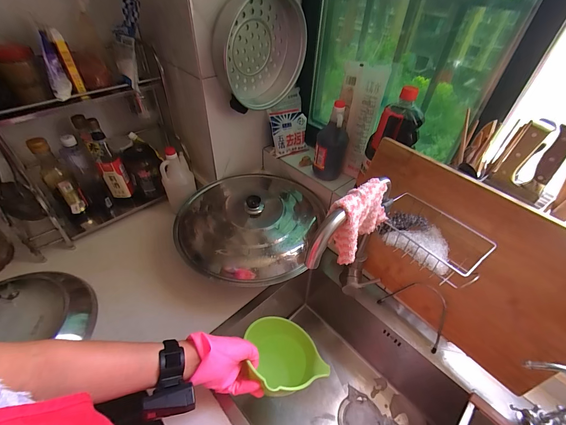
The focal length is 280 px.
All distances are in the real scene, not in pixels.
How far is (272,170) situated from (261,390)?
2.116 ft

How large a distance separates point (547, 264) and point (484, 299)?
120mm

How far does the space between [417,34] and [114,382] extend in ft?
3.194

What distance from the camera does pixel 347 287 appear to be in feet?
2.123

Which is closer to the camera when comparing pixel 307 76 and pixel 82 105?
pixel 82 105

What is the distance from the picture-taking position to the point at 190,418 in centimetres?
50.1

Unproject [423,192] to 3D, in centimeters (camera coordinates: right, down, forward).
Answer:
(29.2, -4.1, 57.6)

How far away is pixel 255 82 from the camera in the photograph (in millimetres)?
781

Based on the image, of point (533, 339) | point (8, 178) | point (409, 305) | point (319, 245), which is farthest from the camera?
point (8, 178)

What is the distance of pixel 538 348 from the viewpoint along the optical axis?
0.475m

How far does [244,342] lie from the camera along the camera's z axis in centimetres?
50.4

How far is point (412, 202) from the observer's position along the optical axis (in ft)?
1.822

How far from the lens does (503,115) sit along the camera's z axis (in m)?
0.531

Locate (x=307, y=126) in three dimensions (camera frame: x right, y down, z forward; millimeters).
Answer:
(86, -296, 953)

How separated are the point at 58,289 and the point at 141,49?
645 mm

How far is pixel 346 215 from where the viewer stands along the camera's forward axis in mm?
405

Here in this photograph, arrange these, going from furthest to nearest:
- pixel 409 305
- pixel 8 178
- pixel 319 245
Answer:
1. pixel 8 178
2. pixel 409 305
3. pixel 319 245

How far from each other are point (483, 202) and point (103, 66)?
885 millimetres

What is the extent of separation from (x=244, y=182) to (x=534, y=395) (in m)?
0.794

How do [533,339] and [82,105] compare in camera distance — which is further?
[82,105]

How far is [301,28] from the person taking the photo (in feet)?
2.394

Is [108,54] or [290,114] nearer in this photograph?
[108,54]

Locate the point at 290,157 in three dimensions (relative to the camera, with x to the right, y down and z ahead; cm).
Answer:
(2.4, -18.3, 92.3)
